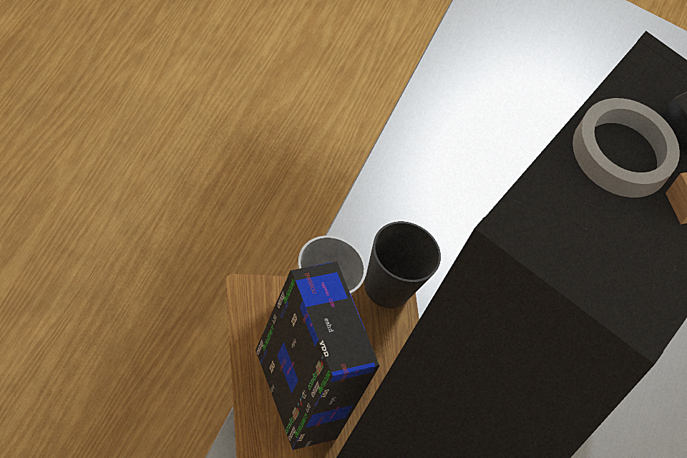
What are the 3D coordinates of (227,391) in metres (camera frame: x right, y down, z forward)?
(-0.205, 0.287, 2.736)

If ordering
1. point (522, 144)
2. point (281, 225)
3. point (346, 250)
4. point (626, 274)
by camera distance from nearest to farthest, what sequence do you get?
1. point (626, 274)
2. point (346, 250)
3. point (522, 144)
4. point (281, 225)

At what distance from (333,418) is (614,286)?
1.750 feet

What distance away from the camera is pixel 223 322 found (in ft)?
9.22

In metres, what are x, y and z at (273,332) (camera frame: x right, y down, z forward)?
(-0.087, 0.127, 1.904)

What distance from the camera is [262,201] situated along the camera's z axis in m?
2.97

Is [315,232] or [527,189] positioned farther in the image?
[315,232]

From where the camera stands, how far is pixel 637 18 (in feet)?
8.12

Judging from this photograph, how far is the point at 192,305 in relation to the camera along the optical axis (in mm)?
2811

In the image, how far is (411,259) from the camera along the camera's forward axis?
6.779 feet

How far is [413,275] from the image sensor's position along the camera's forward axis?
2.07 m

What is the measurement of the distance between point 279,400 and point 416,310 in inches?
9.87

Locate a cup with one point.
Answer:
(403, 260)

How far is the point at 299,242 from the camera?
9.657 ft

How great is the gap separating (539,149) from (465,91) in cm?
14.0

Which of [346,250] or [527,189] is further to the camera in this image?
[346,250]

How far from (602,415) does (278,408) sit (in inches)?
21.76

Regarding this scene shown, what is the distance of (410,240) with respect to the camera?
204.7 centimetres
